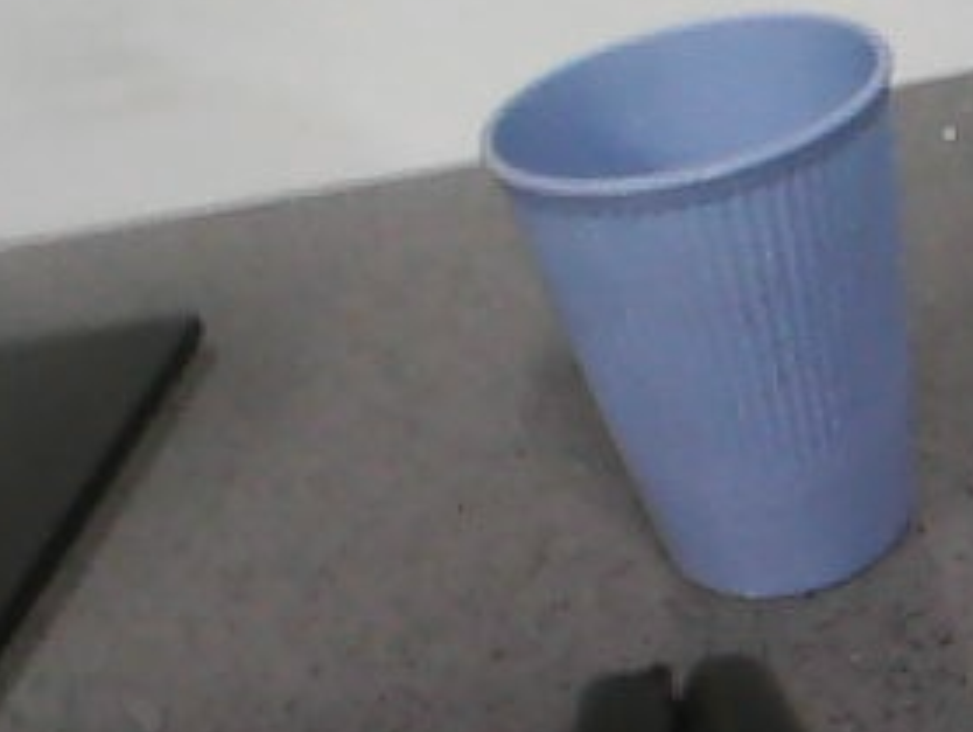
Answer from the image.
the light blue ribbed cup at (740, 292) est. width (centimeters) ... 6.7
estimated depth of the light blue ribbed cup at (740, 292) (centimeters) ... 30.8
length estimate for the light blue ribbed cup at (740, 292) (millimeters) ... 119
